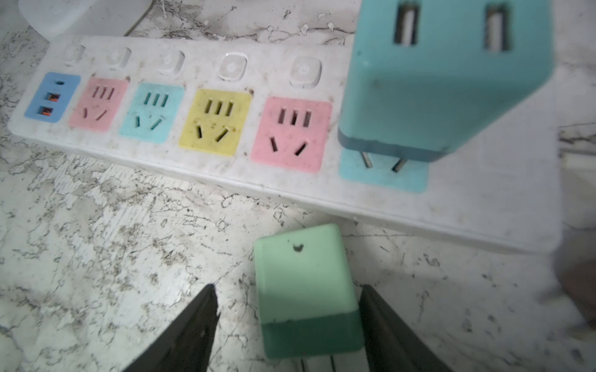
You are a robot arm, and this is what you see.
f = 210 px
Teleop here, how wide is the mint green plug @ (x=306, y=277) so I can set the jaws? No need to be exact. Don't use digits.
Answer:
Four centimetres
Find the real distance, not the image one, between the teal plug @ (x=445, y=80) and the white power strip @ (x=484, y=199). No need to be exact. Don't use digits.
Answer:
Six centimetres
